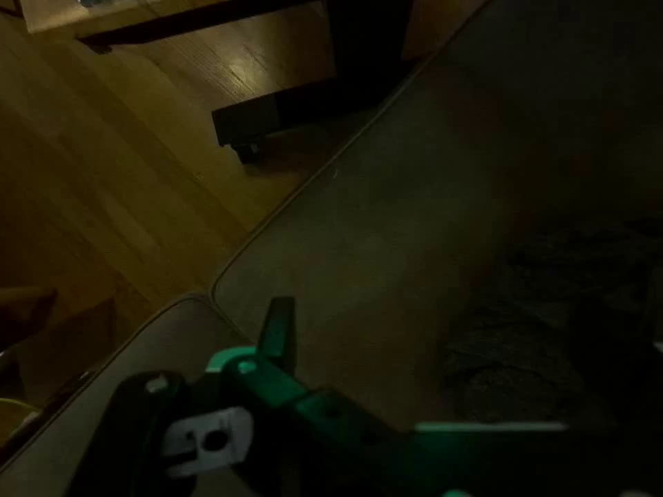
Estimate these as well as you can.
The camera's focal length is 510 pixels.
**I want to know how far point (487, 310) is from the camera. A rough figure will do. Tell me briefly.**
66 centimetres or so.

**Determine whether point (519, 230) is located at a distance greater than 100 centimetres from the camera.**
No.

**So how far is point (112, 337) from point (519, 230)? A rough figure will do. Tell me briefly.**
About 114 centimetres.

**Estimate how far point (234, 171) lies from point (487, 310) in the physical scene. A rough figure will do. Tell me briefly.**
Estimated: 87 centimetres.

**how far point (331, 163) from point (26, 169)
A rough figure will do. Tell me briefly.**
Somewhere around 109 centimetres.

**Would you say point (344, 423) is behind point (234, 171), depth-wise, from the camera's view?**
No.

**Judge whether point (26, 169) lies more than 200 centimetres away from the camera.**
No.

